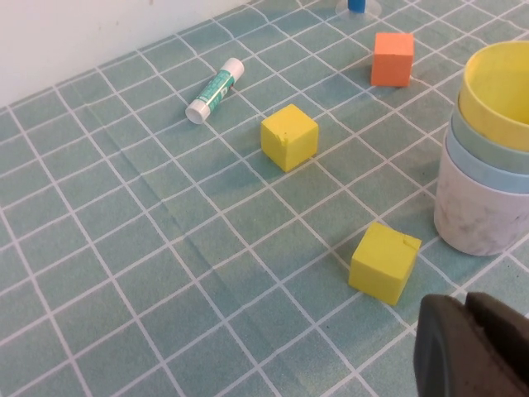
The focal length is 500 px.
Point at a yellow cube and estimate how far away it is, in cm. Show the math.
Location: (289, 132)
Opposite edges: (265, 152), (314, 121)
Size in the image = √((314 − 265)² + (152 − 121)²) = 58 px
True size ≈ 5.1 cm
Depth = focal length × true size / size in the image = 500 × 5.1 / 58 = 44.0 cm
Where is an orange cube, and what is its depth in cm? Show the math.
Location: (393, 47)
Opposite edges: (390, 86), (395, 33)
Size in the image = √((395 − 390)² + (86 − 33)²) = 53 px
True size ≈ 4.9 cm
Depth = focal length × true size / size in the image = 500 × 4.9 / 53 = 46.2 cm
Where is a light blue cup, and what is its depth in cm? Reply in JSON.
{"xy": [500, 179], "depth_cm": 29.2}
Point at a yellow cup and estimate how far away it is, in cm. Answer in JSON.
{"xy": [494, 88], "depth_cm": 31.3}
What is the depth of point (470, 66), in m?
0.30
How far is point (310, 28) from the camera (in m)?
0.57
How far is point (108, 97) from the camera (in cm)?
52.1
